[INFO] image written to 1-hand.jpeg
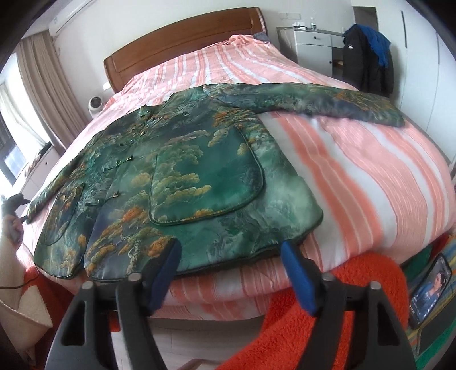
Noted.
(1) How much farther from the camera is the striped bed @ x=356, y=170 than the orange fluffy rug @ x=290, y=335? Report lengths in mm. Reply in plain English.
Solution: It's 80 mm deeper.
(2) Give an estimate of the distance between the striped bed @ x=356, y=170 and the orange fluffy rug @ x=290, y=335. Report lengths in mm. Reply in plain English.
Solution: ~220 mm
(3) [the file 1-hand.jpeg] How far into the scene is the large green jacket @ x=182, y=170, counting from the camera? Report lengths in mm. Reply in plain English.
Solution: 233 mm.
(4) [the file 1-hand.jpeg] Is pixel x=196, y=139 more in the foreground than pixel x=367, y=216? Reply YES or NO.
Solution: NO.
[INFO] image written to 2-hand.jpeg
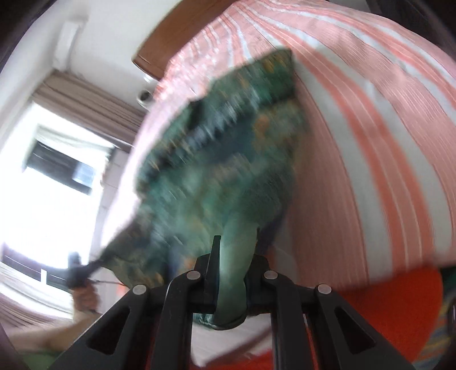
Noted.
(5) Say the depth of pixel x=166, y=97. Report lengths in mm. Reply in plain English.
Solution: Roughly 1052 mm.
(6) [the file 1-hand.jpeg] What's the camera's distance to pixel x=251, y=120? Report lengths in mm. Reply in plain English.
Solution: Its depth is about 281 mm.
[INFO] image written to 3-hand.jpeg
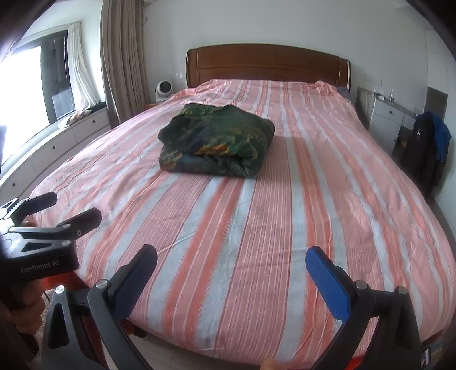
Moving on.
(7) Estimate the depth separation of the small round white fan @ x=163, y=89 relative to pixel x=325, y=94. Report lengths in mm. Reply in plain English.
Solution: It's 480 mm farther away.
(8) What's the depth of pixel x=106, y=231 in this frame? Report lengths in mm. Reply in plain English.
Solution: That's 298 mm.
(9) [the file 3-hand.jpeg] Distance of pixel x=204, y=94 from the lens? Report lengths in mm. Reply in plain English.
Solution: Roughly 1385 mm.
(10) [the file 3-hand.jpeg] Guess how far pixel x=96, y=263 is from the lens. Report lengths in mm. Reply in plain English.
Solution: Approximately 238 mm.
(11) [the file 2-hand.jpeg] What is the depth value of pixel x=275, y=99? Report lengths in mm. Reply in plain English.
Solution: Roughly 235 mm.
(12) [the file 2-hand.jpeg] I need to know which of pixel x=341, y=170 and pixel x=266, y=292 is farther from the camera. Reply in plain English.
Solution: pixel x=341, y=170
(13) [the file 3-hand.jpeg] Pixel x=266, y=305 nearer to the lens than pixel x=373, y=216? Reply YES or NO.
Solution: YES.
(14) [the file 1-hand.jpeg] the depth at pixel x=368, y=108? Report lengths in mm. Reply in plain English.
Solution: Approximately 253 mm.
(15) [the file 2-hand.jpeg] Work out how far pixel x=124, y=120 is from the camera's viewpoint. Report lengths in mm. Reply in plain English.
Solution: Depth: 2099 mm.
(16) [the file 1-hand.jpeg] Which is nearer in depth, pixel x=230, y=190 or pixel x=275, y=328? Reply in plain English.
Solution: Pixel x=275, y=328 is the nearer one.
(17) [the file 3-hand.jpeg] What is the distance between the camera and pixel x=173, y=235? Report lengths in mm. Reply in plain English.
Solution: Depth: 297 mm.
